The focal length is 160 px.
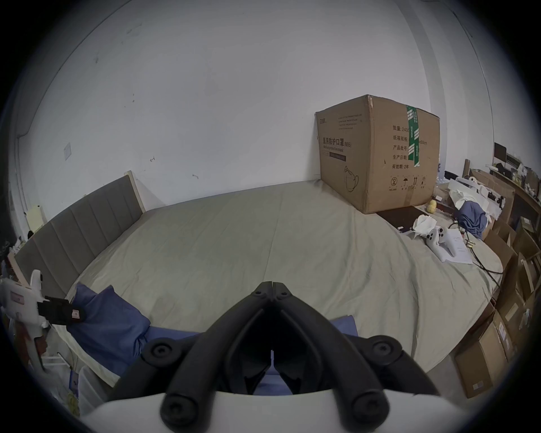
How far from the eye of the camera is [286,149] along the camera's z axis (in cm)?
105.9

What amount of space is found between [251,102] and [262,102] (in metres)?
0.073

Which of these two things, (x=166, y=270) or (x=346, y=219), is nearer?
(x=166, y=270)

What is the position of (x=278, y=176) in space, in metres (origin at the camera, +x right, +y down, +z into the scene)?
(0.063, -0.292, 1.145)

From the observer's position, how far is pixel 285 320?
0.238 feet

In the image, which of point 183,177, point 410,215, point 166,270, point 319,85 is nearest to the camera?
point 166,270

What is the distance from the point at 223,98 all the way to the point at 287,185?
2.474 ft

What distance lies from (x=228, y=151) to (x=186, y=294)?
0.941 meters

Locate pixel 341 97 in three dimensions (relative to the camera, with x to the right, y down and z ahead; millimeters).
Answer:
(516, -867, 882)

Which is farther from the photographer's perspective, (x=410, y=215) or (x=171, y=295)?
(x=410, y=215)

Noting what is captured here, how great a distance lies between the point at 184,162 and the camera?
1026 mm

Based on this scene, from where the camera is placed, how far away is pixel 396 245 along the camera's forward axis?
41.3 centimetres

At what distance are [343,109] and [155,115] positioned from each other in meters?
1.232

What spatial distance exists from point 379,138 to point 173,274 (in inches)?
34.58

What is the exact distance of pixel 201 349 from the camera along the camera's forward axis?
0.045m

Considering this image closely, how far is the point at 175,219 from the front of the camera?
2.737ft

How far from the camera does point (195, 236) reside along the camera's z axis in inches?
25.05

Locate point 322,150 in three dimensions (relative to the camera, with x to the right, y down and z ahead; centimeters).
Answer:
(35.9, -45.6, 101.2)

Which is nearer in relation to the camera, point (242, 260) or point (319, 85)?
point (242, 260)

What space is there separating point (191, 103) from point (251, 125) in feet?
1.516

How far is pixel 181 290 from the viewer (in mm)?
381

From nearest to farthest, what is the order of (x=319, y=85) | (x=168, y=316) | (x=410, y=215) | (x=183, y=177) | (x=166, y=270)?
(x=168, y=316), (x=166, y=270), (x=410, y=215), (x=319, y=85), (x=183, y=177)

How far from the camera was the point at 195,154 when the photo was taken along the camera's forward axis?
1.014 m
